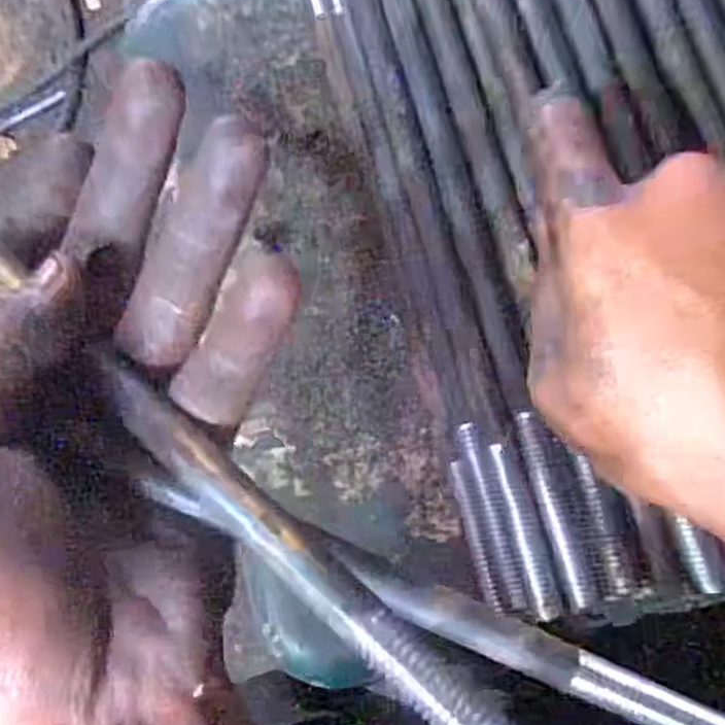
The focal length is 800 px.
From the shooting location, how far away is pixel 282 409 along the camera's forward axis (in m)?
0.32

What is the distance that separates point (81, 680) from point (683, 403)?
16.1cm

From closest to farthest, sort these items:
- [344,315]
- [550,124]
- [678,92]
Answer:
[550,124] < [678,92] < [344,315]

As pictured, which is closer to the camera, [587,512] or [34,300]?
[34,300]

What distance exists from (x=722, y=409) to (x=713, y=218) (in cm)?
4.7

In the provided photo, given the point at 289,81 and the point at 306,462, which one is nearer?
the point at 306,462

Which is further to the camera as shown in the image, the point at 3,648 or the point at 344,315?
the point at 344,315

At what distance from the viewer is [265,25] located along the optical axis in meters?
0.37

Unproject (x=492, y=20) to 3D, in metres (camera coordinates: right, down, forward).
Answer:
(0.044, -0.114, 0.310)

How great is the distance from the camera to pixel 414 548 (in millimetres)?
290

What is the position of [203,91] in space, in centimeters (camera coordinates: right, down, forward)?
(-6.9, -10.9, 36.5)

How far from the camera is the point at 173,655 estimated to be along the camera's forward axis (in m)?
0.17

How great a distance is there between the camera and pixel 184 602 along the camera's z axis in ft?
0.56

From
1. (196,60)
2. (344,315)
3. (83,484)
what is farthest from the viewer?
(196,60)

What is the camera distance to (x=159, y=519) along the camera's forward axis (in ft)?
0.59

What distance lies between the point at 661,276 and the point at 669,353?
1.9cm

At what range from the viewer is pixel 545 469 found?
266 millimetres

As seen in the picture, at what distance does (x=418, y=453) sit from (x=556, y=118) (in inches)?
4.92

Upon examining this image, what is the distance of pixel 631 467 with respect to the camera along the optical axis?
0.22 metres

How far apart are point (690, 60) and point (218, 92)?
0.608 ft

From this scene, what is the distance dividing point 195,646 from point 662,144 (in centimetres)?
22.5

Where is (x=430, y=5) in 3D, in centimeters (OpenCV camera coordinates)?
(2.4, -12.7, 33.0)

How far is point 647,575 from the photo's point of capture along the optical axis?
25.0 centimetres
